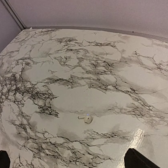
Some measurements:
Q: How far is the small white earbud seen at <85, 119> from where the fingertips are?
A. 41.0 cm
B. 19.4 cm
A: B.
